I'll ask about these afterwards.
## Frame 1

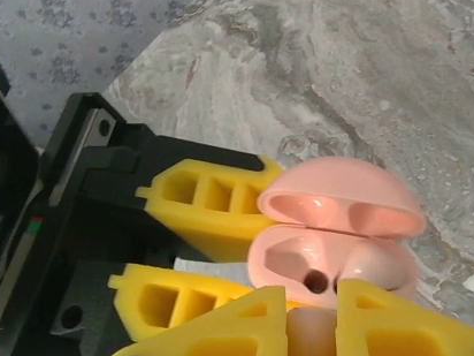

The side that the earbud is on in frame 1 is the right.
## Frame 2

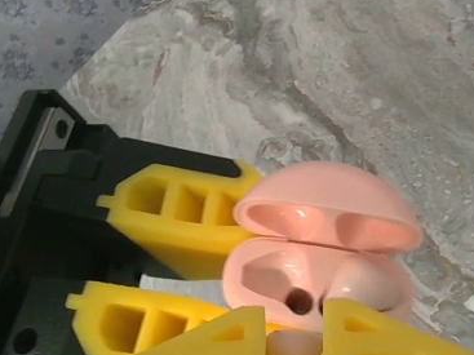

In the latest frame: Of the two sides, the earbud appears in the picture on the right.
